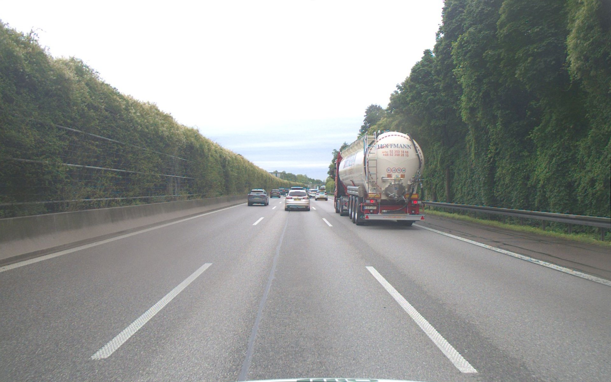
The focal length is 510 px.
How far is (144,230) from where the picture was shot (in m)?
18.1

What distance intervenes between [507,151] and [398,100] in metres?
14.7

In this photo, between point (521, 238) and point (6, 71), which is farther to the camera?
point (521, 238)

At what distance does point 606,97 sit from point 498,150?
1107 centimetres

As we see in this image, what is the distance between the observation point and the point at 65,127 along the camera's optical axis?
14.0m

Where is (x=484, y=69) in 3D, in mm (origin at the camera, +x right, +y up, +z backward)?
(8281, 5368, -24426)

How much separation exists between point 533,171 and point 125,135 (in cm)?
1841

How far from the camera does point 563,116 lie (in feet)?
67.2

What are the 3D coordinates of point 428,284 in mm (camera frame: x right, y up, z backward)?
(1923, -1501, -8399)

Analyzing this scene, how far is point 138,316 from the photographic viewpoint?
617cm

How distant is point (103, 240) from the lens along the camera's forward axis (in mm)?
14702

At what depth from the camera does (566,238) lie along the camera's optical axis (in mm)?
17032

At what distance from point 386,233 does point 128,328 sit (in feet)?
43.5

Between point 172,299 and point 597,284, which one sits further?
point 597,284

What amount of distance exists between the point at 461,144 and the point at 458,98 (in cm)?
622

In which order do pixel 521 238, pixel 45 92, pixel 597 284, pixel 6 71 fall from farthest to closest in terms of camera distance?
pixel 521 238 > pixel 45 92 > pixel 6 71 > pixel 597 284

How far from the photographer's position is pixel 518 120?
2469 centimetres

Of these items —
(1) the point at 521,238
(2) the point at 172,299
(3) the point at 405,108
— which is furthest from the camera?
(3) the point at 405,108

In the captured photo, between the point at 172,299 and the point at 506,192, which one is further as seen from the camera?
the point at 506,192

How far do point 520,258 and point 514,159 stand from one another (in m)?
14.6

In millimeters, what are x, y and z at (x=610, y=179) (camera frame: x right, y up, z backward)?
(10641, 295, -18247)

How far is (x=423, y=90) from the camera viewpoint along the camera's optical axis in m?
35.8

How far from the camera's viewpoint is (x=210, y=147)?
119 feet
